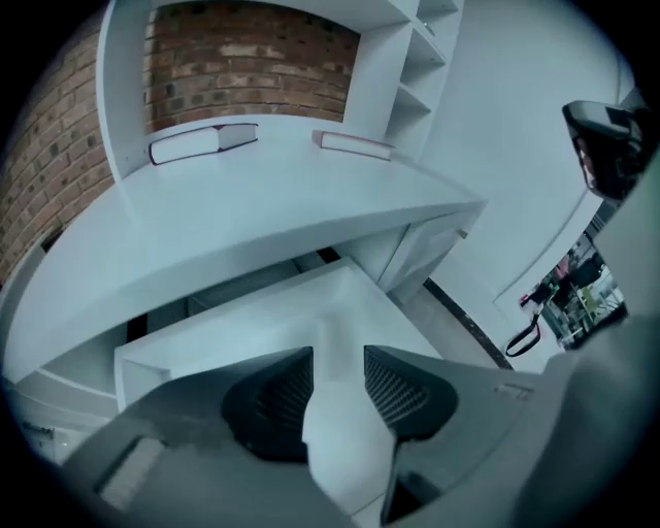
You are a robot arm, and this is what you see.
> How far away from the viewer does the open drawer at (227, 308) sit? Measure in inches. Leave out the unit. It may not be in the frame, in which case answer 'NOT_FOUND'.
5.8
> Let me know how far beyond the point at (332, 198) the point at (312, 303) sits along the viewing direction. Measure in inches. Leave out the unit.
4.1
